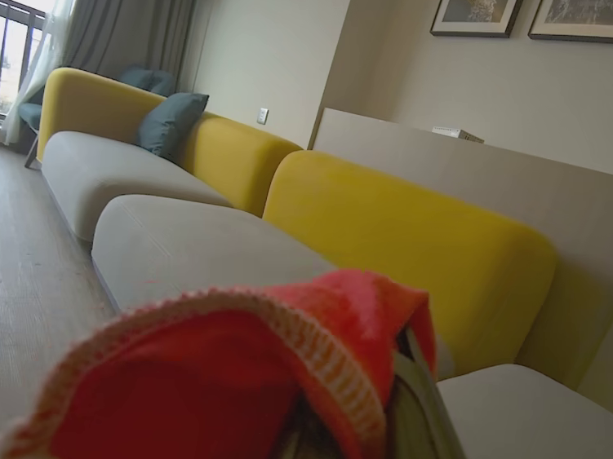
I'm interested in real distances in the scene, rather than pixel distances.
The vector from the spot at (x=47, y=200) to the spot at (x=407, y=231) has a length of one hundred eighty-two centimetres.
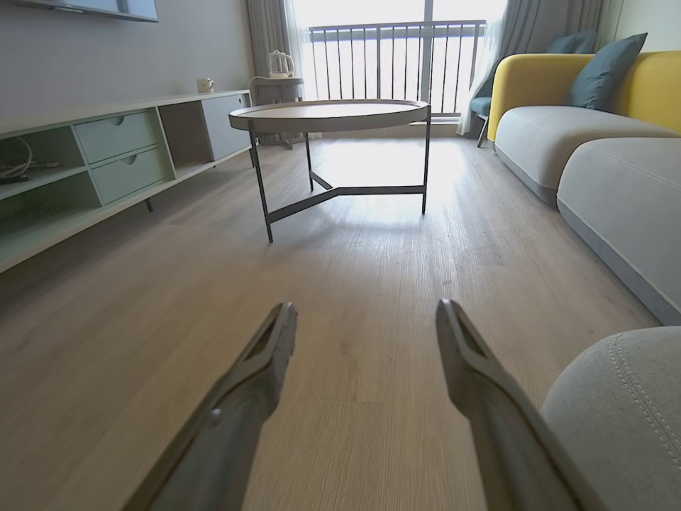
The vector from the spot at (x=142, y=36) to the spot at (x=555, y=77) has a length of two hundred forty centimetres.
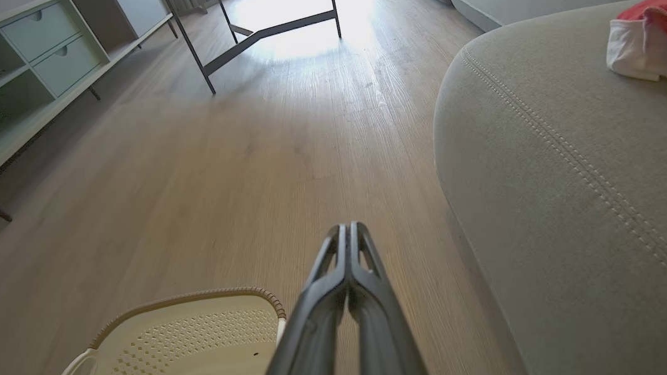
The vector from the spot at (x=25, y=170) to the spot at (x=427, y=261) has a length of one hundred sixty-eight centimetres.
